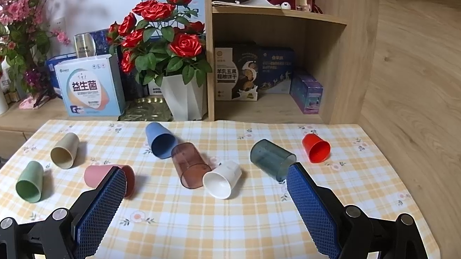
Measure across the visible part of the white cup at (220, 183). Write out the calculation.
Actual span ≈ 8.1 cm
Edge pixels: (208, 191), (241, 171)
Apparent span = sqrt((241 - 208)^2 + (191 - 171)^2) = 39 px
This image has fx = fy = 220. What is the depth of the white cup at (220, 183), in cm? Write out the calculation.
Distance from the camera = focal length * actual span / apparent span = 220 * 8.1 / 39 = 45.7 cm
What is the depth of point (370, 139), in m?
0.55
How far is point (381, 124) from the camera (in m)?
0.51
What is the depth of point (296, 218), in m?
0.35
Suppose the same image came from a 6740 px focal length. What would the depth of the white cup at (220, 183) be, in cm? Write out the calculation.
Distance from the camera = focal length * actual span / apparent span = 6740 * 8.1 / 39 = 1399.8 cm
